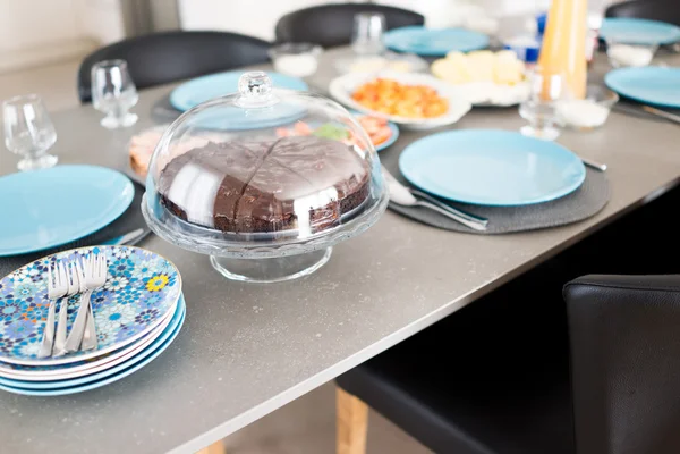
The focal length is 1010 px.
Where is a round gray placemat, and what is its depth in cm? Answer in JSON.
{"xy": [521, 215], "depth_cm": 140.9}
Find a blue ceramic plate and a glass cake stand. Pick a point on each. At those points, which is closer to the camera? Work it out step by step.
Blue ceramic plate: pixel (492, 168), depth ≈ 153.7 cm
Glass cake stand: pixel (264, 181), depth ≈ 124.7 cm
Depths: 124.7 < 153.7
Closer to the camera: glass cake stand
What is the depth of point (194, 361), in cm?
116.0
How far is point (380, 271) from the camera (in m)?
1.31
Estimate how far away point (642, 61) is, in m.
2.04
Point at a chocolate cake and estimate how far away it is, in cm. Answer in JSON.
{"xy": [266, 184], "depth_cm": 124.3}
